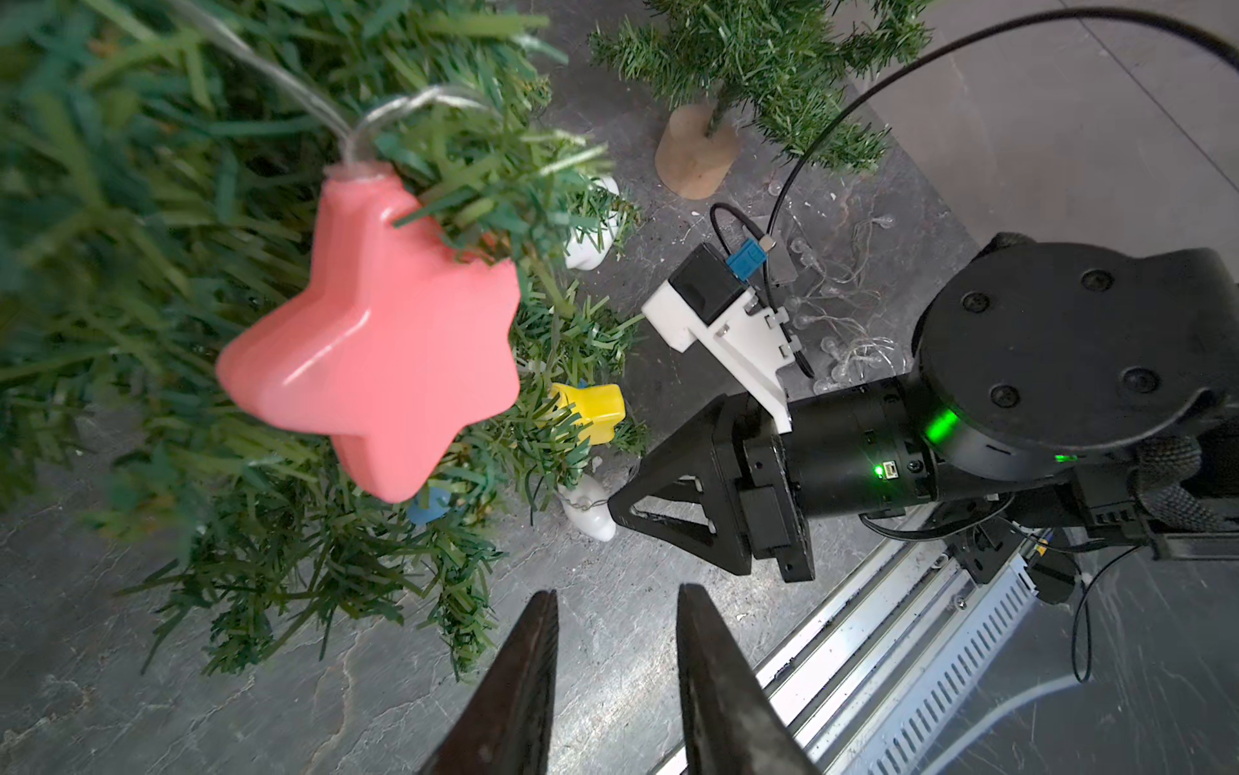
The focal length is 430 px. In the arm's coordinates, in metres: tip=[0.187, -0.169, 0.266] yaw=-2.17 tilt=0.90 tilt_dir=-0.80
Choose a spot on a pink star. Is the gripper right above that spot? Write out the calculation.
Pink star: at (382, 350)
Spot straight below the gripper: (534, 585)
Gap right in the picture ≈ -0.050 m
Gap up in the picture ≈ 0.043 m
Picture right, in the arm's axes = (cos(yaw), sin(yaw)) = (cos(-2.17), sin(-2.17)) = (-0.564, -0.826)
Picture up, in the arm's axes = (-sin(yaw), cos(yaw)) = (0.826, -0.564)
Move = gap right × picture right + gap up × picture up = -0.050 × (-0.564, -0.826) + 0.043 × (0.826, -0.564) = (0.064, 0.017) m
New position = tip + move = (0.187, -0.169) + (0.064, 0.017) = (0.251, -0.152) m
Distance to move = √(0.064² + 0.017²) = 0.066 m
Lined up (within 0.02 m)? 0.066 ≥ 0.02, so no
